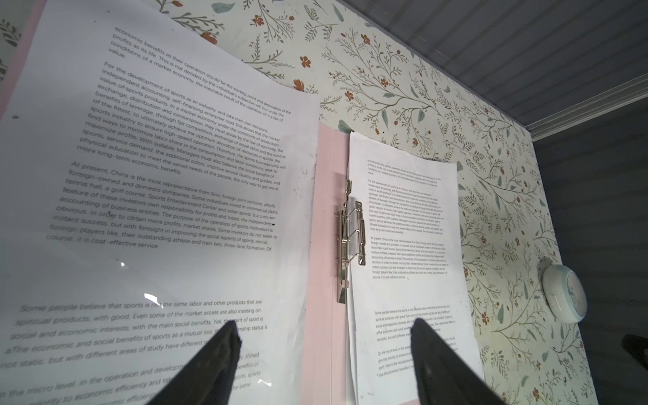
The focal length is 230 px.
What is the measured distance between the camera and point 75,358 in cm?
14.9

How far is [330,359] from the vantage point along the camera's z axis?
0.754ft

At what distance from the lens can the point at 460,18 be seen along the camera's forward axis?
434 millimetres

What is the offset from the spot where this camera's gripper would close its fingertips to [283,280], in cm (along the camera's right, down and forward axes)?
(-3.9, 2.1, 12.9)

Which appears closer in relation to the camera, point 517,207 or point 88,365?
point 88,365

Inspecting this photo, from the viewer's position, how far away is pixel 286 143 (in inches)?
10.35

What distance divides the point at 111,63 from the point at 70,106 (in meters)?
0.049

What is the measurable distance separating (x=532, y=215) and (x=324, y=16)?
0.613m

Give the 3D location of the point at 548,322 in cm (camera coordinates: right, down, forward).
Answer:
(45.9, 22.9, 46.4)

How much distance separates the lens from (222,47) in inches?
9.97

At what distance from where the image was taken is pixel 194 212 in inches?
7.94

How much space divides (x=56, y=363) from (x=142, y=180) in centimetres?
12.3

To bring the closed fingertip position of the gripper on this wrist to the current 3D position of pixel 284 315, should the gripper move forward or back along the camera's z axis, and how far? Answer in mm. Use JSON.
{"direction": "forward", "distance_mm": 122}

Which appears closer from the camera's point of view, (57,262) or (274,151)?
(57,262)

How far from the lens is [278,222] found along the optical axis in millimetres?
236

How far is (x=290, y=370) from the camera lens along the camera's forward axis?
0.208 m

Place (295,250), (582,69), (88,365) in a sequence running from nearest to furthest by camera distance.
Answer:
(88,365), (295,250), (582,69)

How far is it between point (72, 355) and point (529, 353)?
612mm

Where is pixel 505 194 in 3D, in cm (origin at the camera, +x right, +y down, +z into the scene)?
(40.2, -1.6, 50.3)

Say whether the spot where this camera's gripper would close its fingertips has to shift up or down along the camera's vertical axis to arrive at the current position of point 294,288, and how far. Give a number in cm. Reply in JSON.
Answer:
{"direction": "down", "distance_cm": 2.9}

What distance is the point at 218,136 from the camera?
0.745 feet

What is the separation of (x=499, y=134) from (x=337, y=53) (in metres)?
0.472

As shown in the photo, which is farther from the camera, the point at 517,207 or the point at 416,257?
the point at 517,207

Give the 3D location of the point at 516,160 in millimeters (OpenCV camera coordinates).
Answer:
(489, -100, 576)

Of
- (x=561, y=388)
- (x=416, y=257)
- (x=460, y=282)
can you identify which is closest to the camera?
(x=416, y=257)

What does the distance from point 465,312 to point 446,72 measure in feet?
1.592

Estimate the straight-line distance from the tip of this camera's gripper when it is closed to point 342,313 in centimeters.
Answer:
16.6
